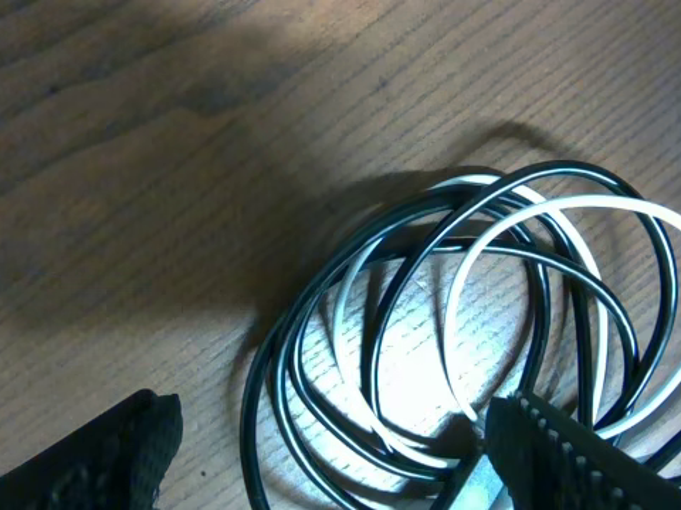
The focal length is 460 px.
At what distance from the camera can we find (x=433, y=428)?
0.153 m

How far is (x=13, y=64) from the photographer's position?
0.116m

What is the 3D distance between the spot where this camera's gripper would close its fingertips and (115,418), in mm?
41

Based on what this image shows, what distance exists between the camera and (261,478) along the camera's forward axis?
0.472 feet

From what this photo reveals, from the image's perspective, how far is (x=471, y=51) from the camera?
13.8 centimetres

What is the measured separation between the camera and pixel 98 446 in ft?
0.234

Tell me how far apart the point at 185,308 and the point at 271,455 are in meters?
0.054

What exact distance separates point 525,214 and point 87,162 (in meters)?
0.123

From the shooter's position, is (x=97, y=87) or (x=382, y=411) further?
(x=382, y=411)

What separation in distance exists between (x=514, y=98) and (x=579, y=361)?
90mm

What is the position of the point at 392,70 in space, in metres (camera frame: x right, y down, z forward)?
(0.015, -0.054, 0.134)

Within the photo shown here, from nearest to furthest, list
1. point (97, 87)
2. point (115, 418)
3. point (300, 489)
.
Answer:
point (115, 418) → point (97, 87) → point (300, 489)

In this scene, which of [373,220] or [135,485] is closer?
[135,485]

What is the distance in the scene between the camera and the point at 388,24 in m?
0.132

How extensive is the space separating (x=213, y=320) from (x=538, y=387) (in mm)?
111

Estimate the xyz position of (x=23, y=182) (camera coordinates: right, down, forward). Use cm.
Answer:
(-8.4, -1.9, 12.0)

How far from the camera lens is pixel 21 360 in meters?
0.126

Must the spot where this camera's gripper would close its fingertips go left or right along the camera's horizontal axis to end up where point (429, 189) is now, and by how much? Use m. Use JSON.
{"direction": "right", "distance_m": 0.028}

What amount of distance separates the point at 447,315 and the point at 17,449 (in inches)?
5.17

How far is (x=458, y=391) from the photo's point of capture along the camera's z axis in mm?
148

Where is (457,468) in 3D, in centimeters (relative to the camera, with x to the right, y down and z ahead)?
(3.9, 7.2, 15.5)

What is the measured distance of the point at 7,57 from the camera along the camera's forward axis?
0.380ft

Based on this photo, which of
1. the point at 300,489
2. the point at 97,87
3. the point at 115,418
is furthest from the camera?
the point at 300,489

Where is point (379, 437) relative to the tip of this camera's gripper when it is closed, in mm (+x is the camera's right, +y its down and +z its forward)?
(14, 25, 53)

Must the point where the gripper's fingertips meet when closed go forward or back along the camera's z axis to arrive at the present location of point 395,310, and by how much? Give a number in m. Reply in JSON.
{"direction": "forward", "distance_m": 0.049}

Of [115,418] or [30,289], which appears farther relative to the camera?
[30,289]

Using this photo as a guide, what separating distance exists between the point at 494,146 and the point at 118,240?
0.114 meters
